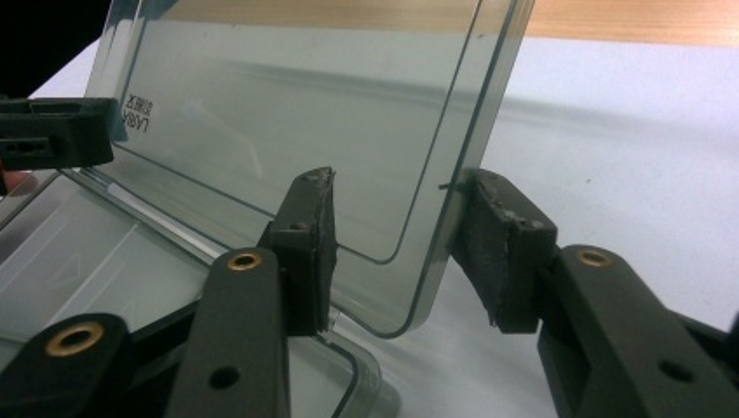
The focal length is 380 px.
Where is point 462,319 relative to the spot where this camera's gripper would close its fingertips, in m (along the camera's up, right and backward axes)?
(-0.028, 0.021, -0.006)

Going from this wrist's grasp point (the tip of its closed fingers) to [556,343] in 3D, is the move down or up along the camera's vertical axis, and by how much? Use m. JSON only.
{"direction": "down", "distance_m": 0.019}

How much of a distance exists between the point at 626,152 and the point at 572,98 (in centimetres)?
3.3

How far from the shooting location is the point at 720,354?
0.060m

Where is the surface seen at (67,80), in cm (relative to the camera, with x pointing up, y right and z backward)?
(11.8, -27.8, -34.6)

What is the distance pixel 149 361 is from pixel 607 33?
9.19 inches

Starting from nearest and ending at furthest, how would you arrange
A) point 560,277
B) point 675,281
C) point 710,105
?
point 560,277 → point 675,281 → point 710,105

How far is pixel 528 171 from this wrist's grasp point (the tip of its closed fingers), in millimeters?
60

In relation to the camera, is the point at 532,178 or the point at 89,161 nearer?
the point at 532,178

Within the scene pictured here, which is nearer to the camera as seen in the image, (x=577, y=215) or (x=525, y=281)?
(x=525, y=281)

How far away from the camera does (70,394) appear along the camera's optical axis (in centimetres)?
4.8

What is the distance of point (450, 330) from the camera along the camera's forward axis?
11.8 cm

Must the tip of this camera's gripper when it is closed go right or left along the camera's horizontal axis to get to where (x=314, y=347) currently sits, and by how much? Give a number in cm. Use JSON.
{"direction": "left", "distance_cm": 2.7}

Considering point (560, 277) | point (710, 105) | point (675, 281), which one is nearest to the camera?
point (560, 277)

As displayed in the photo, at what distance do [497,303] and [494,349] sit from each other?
0.037 m

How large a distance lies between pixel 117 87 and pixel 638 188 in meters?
0.251

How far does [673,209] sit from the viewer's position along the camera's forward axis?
11.4 cm

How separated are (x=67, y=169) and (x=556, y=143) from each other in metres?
0.212

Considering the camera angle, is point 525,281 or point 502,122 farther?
point 502,122

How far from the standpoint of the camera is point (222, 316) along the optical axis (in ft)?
0.197

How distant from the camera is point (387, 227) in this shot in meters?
0.129

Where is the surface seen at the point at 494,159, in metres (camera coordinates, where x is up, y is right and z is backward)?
(0.019, 0.048, -0.144)

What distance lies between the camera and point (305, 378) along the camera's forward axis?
0.124 m

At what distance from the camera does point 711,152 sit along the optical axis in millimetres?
120

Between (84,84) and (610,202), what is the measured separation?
401 millimetres

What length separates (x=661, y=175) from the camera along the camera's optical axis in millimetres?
121

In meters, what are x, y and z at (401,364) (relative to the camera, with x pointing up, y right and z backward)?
(-0.049, 0.010, -0.118)
